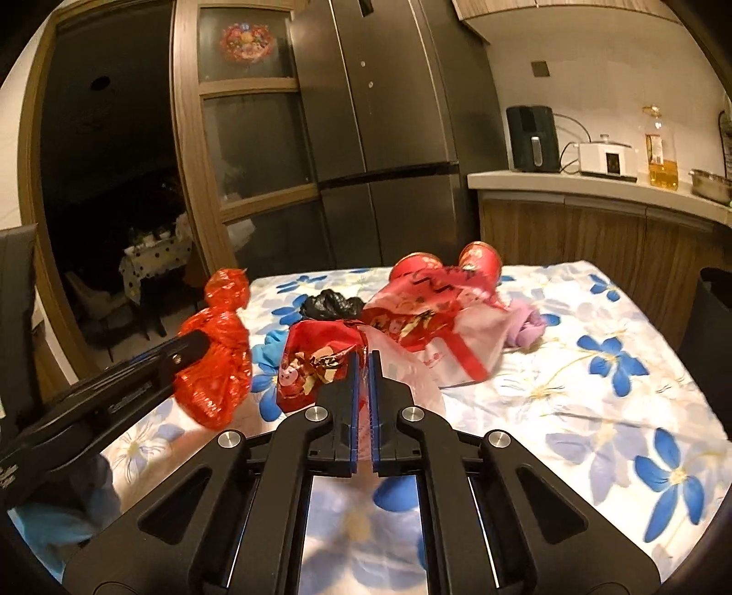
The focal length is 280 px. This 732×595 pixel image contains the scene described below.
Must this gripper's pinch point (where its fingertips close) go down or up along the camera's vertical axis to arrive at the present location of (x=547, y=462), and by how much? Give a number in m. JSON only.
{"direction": "down", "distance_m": 0.087}

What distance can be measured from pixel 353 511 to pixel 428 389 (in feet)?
0.326

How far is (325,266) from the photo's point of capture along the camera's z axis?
1.496m

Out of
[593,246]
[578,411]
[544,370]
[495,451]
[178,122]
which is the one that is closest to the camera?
[495,451]

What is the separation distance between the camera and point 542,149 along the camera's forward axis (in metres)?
0.840

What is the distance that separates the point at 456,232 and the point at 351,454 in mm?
887

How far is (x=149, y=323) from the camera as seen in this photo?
2.025 meters

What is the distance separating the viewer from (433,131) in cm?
75.9

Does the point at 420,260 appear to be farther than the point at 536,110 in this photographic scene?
No

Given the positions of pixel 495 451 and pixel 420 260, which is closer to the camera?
pixel 495 451

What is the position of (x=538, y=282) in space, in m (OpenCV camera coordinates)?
(0.303, -0.015, 0.412)

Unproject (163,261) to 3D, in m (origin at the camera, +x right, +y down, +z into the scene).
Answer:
(-1.586, -0.239, 1.791)

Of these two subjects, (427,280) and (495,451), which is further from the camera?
(427,280)

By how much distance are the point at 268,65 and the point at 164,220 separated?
1.802 m

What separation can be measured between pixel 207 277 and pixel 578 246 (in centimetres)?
140.4

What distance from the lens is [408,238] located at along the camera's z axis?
3.335 ft

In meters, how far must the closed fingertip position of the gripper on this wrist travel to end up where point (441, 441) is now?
0.065

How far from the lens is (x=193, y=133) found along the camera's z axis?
84.7cm

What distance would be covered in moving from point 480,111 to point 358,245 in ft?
2.657

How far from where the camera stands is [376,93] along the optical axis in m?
0.819

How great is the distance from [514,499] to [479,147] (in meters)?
1.150

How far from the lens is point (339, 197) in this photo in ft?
3.938

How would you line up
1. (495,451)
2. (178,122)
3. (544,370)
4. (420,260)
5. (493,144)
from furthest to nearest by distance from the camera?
(493,144)
(178,122)
(420,260)
(544,370)
(495,451)

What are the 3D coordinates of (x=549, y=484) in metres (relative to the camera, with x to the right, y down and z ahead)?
(0.047, 0.049, 0.045)

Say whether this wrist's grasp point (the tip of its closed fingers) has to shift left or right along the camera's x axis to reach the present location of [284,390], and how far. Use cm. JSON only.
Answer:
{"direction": "left", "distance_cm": 4.4}

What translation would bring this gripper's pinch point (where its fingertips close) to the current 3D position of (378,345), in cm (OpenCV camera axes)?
(0.7, -0.8, 1.7)

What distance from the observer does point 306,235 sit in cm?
140.3
